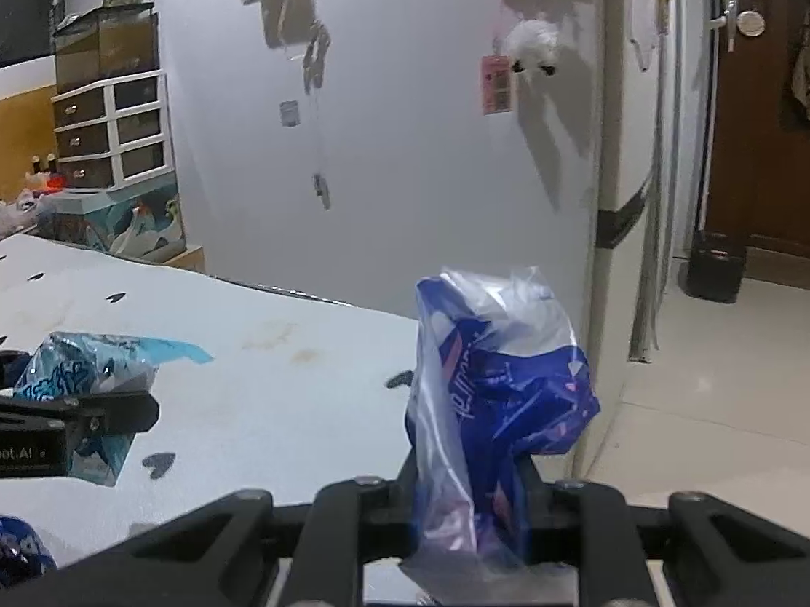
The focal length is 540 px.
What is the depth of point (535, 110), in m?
0.860
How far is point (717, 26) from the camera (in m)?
2.064
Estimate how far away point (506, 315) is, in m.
0.143
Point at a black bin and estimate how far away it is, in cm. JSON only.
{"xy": [715, 275], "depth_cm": 216.5}
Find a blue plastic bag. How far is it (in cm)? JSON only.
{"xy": [500, 390], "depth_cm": 13.0}
